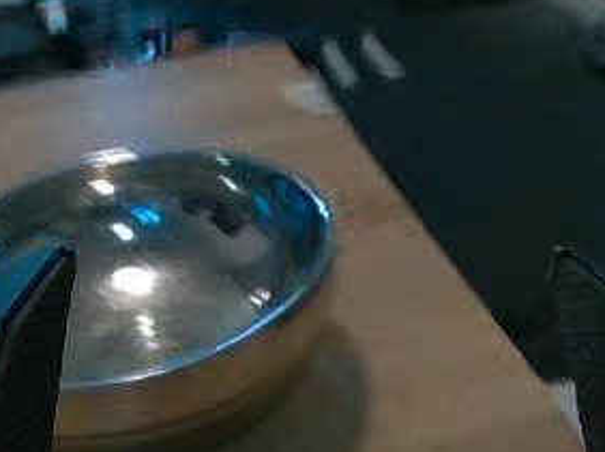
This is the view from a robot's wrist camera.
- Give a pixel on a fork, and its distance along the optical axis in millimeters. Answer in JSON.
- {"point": null, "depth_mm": null}
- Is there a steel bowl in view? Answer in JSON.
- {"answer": true}
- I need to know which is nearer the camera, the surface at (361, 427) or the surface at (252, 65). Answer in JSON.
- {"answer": "surface at (361, 427)"}
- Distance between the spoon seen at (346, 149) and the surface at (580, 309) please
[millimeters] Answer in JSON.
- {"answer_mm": null}
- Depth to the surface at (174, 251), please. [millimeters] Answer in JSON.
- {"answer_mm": 374}
